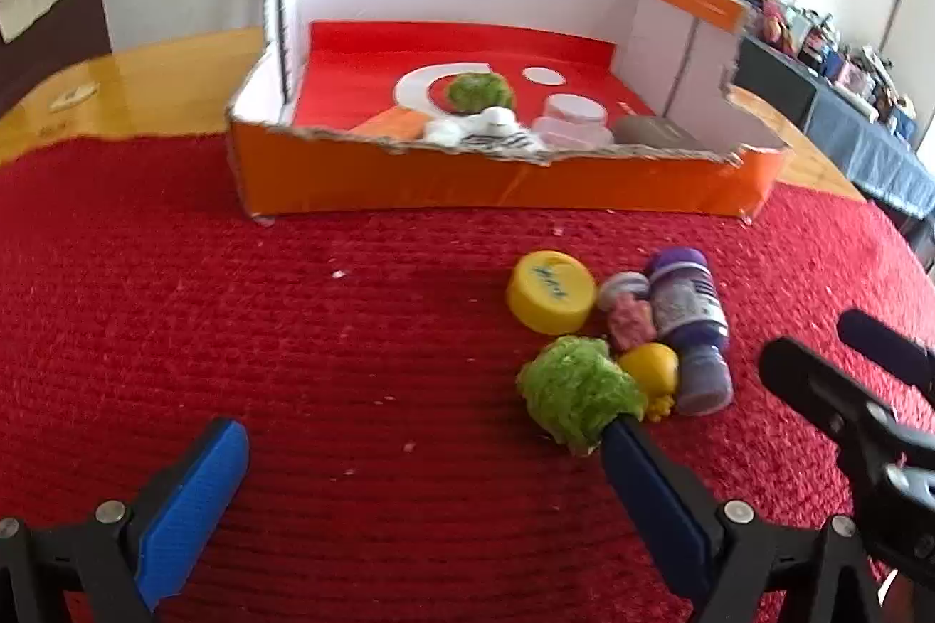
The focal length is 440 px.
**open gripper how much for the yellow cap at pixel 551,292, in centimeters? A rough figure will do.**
3 cm.

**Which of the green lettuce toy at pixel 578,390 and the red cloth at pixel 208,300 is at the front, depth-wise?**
The green lettuce toy.

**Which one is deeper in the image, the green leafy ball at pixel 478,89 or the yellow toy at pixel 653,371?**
The green leafy ball.

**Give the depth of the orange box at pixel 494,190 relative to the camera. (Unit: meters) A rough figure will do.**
0.16 m.

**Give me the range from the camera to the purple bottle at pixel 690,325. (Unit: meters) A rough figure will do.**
0.12 m.

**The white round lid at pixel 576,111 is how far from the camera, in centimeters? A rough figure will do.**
23 cm.

